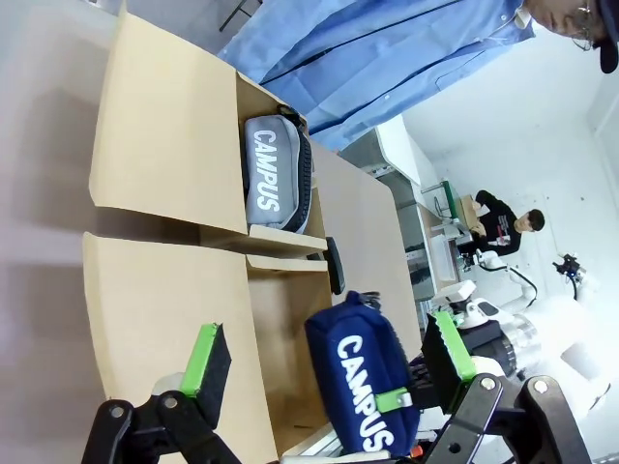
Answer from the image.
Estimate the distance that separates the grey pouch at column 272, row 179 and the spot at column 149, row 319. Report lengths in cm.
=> 26.1 centimeters.
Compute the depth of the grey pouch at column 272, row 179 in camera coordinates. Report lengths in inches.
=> 17.7 inches.
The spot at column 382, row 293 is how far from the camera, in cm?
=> 92.9 centimeters.
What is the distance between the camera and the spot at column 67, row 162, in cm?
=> 30.1 centimeters.
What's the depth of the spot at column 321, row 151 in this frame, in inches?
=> 32.2 inches.
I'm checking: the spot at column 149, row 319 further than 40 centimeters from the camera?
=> No.
